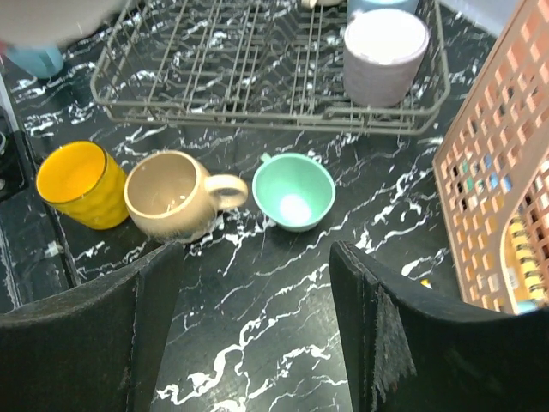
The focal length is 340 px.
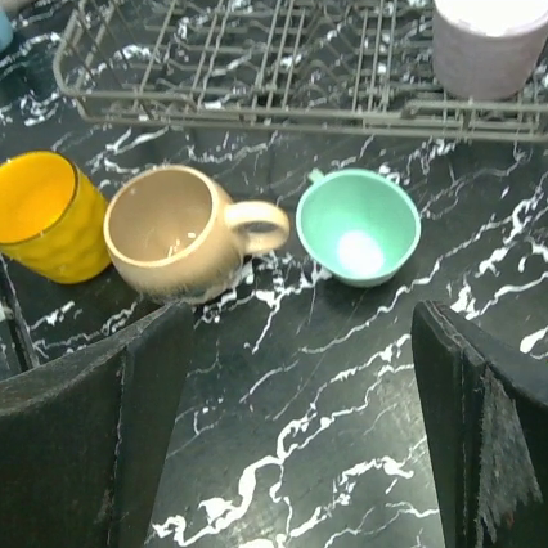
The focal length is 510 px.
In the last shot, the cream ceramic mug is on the left.
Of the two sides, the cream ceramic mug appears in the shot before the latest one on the left.
